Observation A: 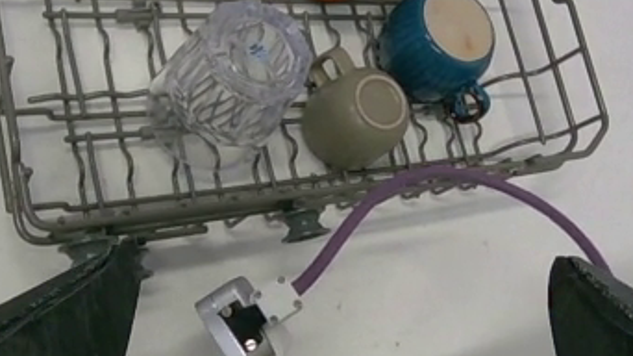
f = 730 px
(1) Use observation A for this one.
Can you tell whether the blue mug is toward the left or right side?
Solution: right
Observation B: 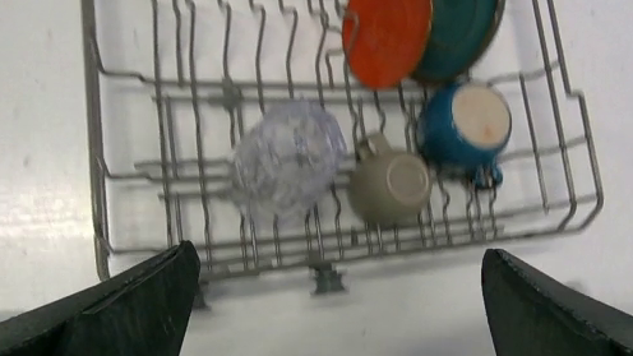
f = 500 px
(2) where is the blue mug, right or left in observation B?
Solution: right
